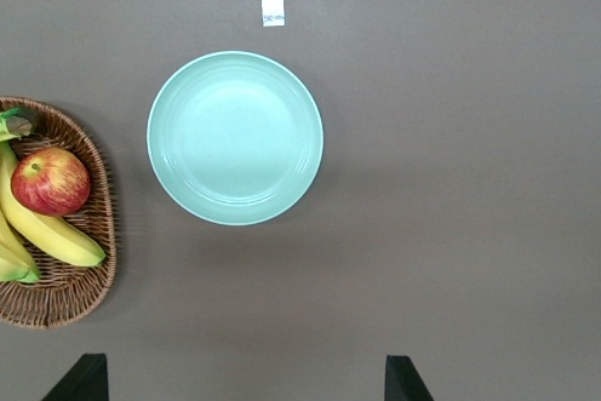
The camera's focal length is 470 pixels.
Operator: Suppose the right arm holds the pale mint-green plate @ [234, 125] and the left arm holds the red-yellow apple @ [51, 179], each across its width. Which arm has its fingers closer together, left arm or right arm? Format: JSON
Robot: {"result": "left arm"}
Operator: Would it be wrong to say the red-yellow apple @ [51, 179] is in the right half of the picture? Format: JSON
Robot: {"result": "yes"}
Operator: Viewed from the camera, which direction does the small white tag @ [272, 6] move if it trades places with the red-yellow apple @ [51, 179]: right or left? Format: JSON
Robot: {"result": "left"}
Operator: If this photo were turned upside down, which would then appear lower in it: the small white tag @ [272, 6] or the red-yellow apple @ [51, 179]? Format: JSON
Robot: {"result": "the small white tag"}
